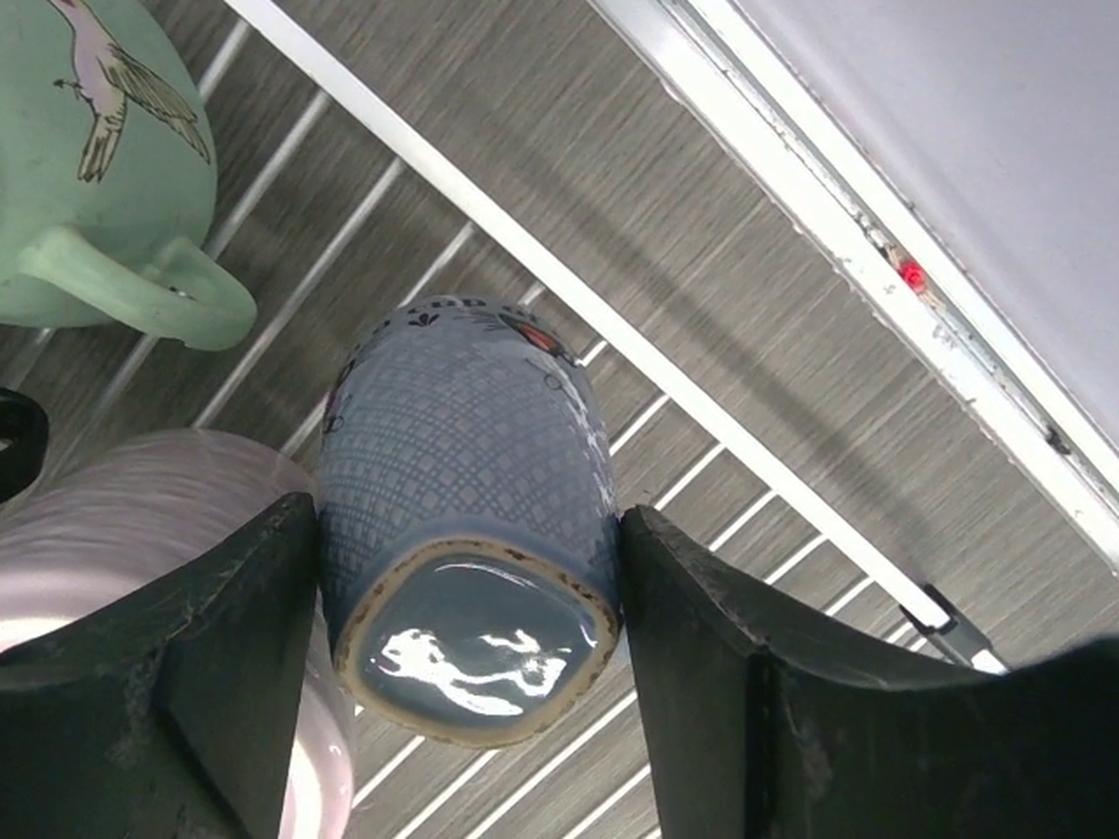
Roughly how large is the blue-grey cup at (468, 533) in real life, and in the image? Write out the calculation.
Actual span ≈ 9.3 cm
Edges: (456, 296), (479, 747)
Span in the image = sqrt((479 - 456)^2 + (747 - 296)^2) = 452 px
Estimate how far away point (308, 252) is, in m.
0.235
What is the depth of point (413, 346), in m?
0.159
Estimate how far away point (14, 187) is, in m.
0.133
